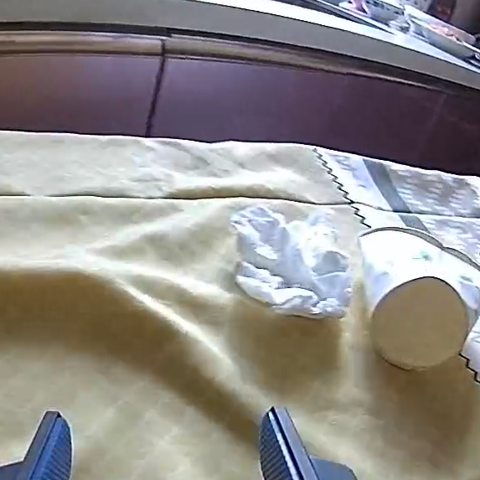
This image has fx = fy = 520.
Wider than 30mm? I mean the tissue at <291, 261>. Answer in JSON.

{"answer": true}

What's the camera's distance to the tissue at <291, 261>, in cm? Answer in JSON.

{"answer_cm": 27.4}

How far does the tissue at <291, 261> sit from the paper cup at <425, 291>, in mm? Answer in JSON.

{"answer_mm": 76}

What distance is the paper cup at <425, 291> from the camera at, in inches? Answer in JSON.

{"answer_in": 8.9}

